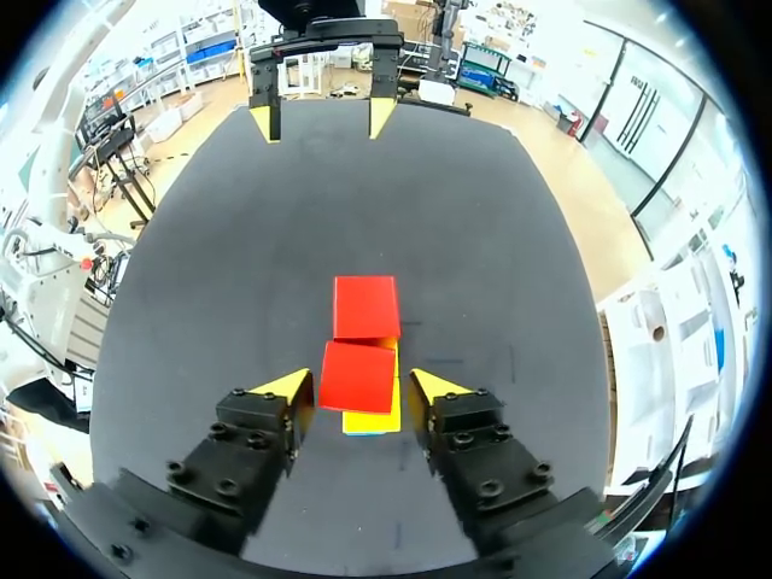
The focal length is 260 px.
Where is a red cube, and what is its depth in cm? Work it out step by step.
Pixel: (357, 373)
Endpoints: (321, 374), (392, 382)
Size in pixels = sqrt((392 - 321)^2 + (382 - 374)^2) = 71 px
True size: about 3.0 cm
Distance = focal length * true size / size in pixels = 260 * 3.0 / 71 = 11.0 cm
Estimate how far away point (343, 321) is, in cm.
11.1
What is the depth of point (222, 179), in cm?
32.0
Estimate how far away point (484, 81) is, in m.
2.635
